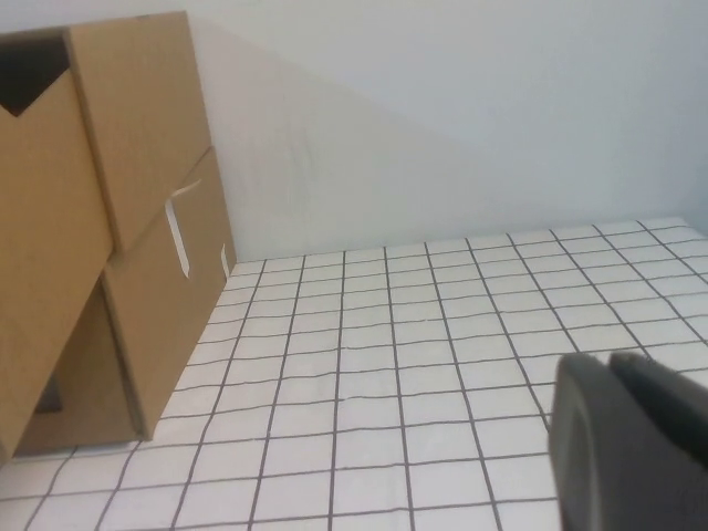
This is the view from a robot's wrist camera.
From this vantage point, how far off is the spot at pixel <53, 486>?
450 millimetres

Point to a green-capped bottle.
I can't find the green-capped bottle in this picture.

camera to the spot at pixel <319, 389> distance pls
514 millimetres

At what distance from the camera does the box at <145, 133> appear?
500 millimetres

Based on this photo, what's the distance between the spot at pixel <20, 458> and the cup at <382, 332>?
I can't spot any cup.

